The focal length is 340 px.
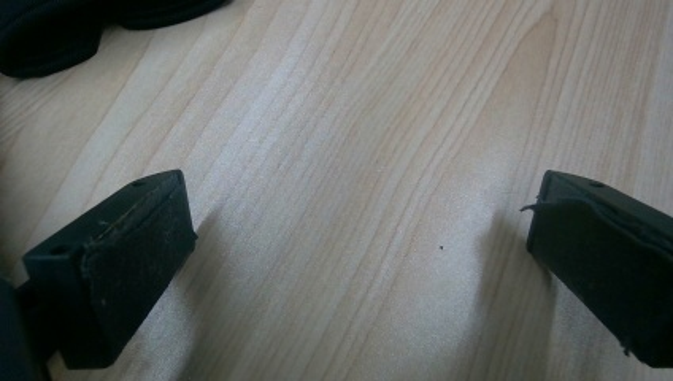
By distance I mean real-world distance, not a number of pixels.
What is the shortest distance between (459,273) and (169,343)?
7.5 cm

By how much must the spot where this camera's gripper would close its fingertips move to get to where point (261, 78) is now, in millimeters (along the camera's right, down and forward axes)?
(-36, -44, 4)

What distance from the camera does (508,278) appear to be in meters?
0.09

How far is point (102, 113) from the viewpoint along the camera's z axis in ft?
0.36

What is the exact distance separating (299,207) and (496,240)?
5.5cm

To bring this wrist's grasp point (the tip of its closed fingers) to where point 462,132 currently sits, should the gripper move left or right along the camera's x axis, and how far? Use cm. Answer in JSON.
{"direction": "right", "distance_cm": 3.0}

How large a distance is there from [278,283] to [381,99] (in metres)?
0.07

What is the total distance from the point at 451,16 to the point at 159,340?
0.464 ft

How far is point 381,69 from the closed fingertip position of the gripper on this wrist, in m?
0.05

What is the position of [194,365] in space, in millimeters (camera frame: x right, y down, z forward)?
(-34, 42, 82)

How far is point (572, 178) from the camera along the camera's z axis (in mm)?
76

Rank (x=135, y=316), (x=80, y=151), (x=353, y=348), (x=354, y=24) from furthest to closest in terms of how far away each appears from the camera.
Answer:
(x=354, y=24) → (x=80, y=151) → (x=353, y=348) → (x=135, y=316)

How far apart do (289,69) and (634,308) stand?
10.9 cm

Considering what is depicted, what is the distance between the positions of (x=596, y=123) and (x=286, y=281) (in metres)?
0.11

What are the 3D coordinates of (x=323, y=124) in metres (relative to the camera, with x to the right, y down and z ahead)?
(-0.004, -0.021, 0.109)

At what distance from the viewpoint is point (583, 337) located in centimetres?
8.4

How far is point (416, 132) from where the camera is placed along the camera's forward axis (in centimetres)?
10.8

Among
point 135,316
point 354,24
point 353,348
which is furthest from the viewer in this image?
point 354,24

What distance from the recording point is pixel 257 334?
0.08m

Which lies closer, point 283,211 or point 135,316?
point 135,316

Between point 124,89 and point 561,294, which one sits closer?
point 561,294

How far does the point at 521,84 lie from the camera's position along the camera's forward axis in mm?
116

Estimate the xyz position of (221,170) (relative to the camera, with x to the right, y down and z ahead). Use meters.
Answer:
(-0.034, -0.006, 0.102)

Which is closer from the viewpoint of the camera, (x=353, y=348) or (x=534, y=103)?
(x=353, y=348)

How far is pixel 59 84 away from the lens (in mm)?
115

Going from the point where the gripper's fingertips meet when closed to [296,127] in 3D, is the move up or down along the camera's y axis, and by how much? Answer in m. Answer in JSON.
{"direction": "up", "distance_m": 0.026}

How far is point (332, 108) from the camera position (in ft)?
0.36
